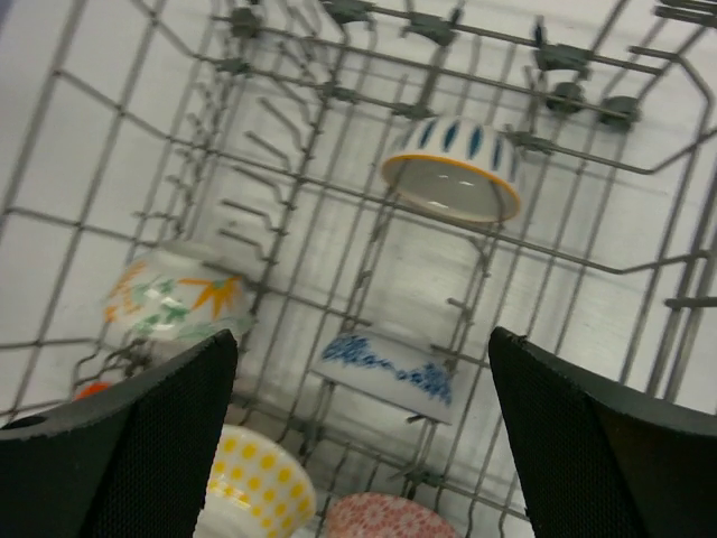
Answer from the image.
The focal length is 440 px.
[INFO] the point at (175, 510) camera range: 10.6 cm.
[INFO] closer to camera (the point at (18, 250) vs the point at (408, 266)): The point at (408, 266).
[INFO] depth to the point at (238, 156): 45.7 cm.
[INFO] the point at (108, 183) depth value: 49.7 cm.
